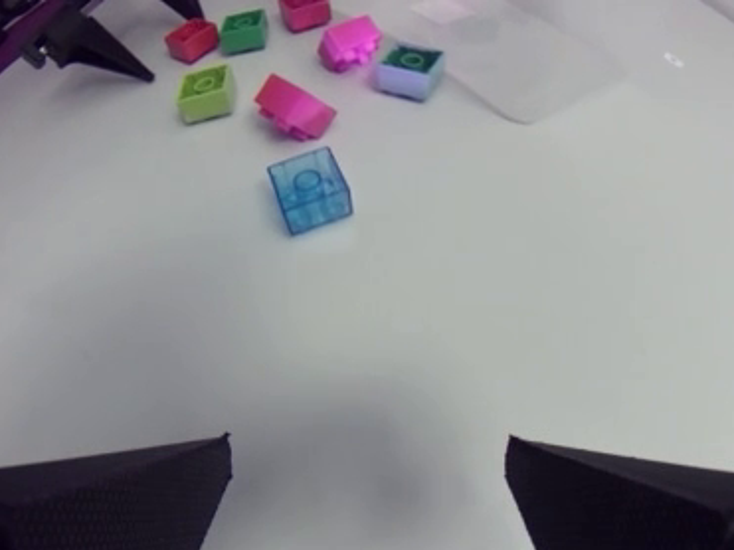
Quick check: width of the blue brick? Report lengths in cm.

3.2 centimetres

